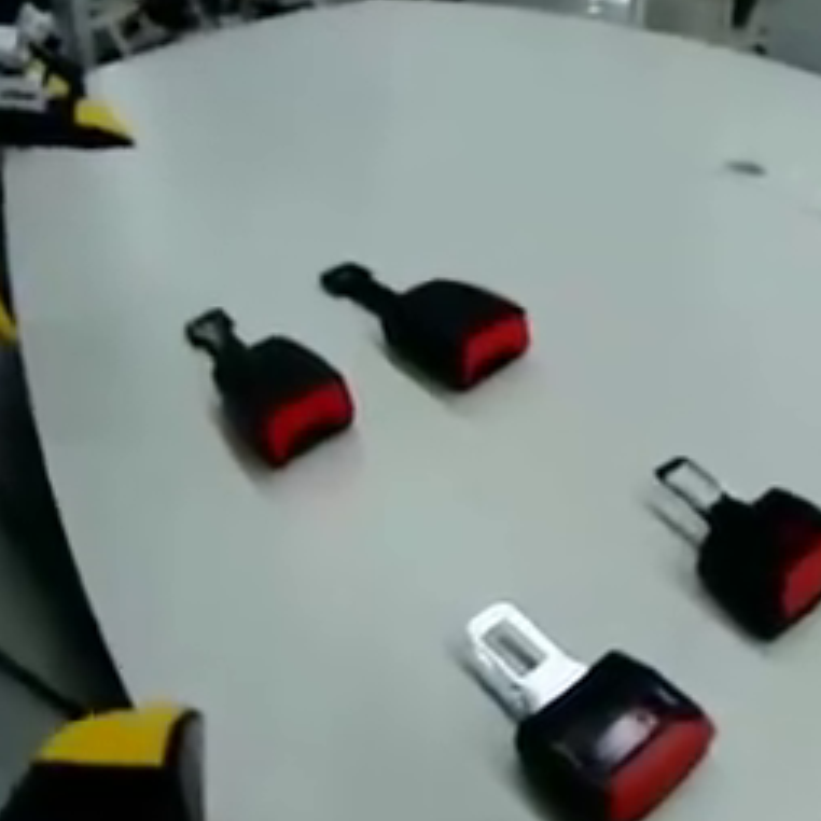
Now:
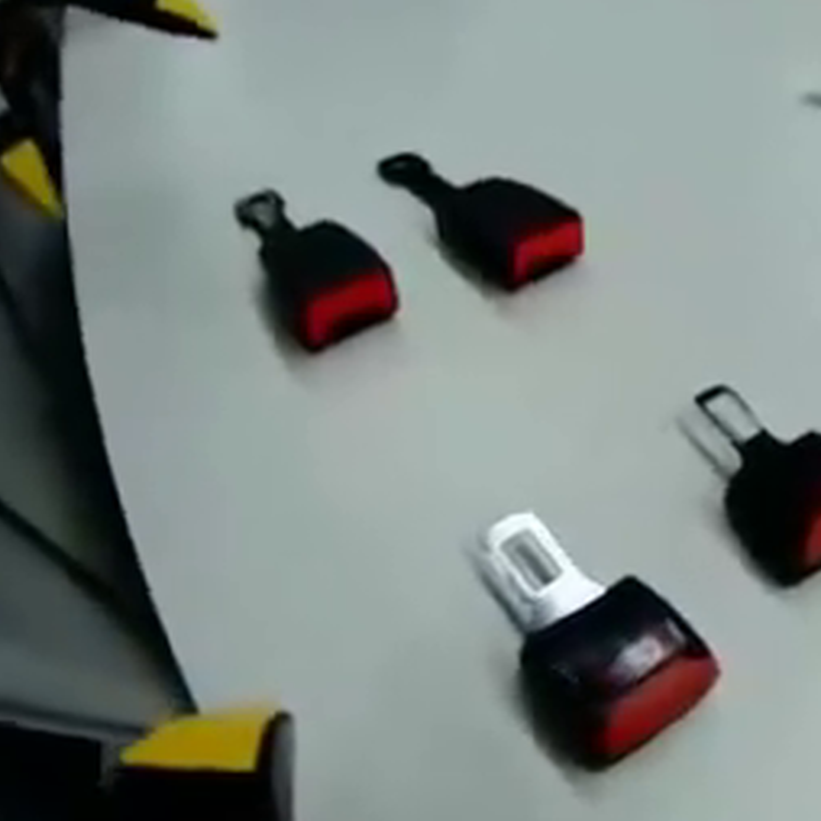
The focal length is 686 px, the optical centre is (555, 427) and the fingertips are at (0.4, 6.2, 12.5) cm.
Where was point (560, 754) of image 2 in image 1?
out of view
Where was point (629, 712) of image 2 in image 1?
[631, 782]
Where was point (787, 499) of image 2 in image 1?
[757, 557]
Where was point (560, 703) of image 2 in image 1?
[561, 781]
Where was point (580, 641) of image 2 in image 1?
[573, 720]
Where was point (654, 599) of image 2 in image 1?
[640, 669]
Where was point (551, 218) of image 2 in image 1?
[495, 314]
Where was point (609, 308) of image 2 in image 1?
[559, 396]
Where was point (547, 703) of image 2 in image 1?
[548, 783]
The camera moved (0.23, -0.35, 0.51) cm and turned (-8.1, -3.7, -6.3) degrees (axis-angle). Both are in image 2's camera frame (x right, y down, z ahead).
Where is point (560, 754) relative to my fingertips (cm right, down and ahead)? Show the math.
In image 1: out of view, so can't triangulate
Depth ≈ 19.9 cm
Right of the camera ≈ 0.2 cm
Down from the camera ≈ 10.3 cm
Offset = (right, down, depth) - fingertips = (0.2, 10.3, 19.9) - (0.4, 6.2, 12.5) = (-0.2, 4.1, 7.4) cm
Between the fingers? no
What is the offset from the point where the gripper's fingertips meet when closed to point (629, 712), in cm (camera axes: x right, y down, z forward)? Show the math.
In image 1: (631, 782)
Lens distortion: too large to triangulate
Depth ≈ 18.8 cm
Right of the camera ≈ 2.2 cm
Down from the camera ≈ 8.4 cm
Offset = (right, down, depth) - fingertips = (2.2, 8.4, 18.8) - (0.4, 6.2, 12.5) = (1.8, 2.2, 6.3) cm
Between the fingers? no
